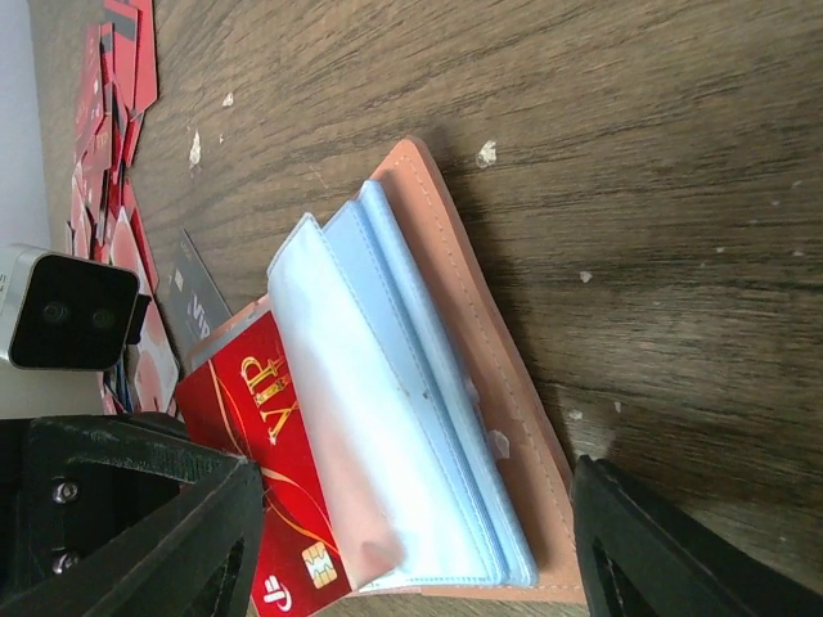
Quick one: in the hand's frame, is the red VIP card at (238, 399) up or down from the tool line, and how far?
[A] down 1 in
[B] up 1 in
[A] down 1 in
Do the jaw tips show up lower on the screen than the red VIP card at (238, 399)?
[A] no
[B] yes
[B] yes
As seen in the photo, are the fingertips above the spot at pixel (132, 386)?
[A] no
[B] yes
[A] no
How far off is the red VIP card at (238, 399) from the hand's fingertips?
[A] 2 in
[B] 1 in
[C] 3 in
[C] 3 in
